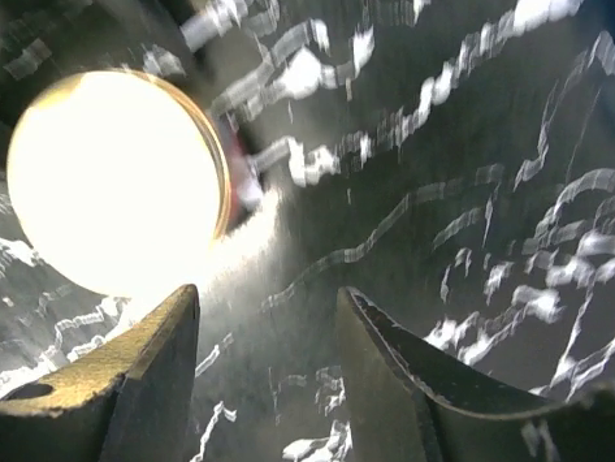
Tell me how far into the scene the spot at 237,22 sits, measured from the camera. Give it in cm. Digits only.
23.7
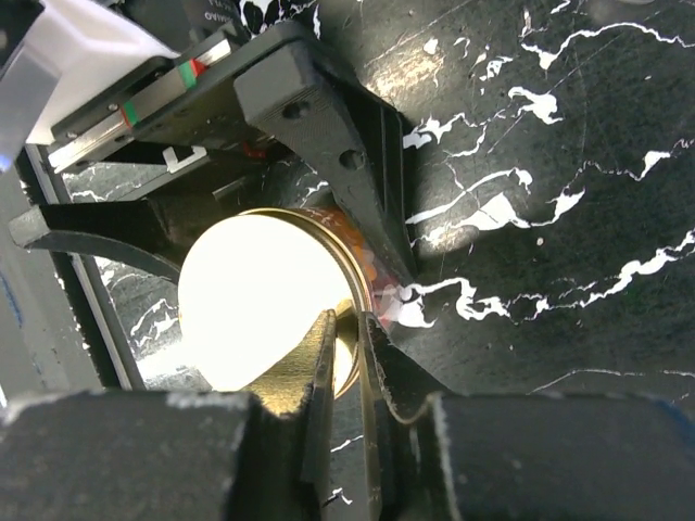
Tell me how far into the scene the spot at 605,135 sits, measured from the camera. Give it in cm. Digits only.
16.9
